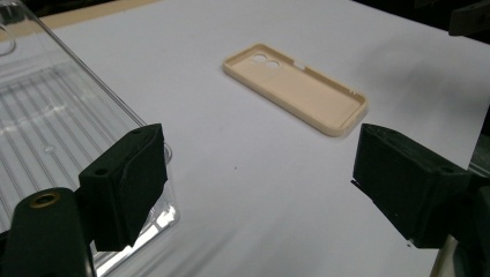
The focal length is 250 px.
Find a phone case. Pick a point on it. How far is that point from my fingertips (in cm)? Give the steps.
Where the fingertips would meet: pixel (267, 142), depth ≈ 11.2 cm
Phone case: pixel (327, 105), depth ≈ 29.0 cm
Ahead = object depth − fingertip depth = 29.0 − 11.2 = 17.8 cm
Right of the fingertips ≈ 8.6 cm
Down from the fingertips ≈ -4.0 cm
Straight-line distance = √(ahead² + right² + down²) = √(17.8² + 8.6² + (-4.0)²) = 20.2 cm
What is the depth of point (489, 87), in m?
0.348
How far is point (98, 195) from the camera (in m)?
0.067
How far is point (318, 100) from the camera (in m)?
0.293
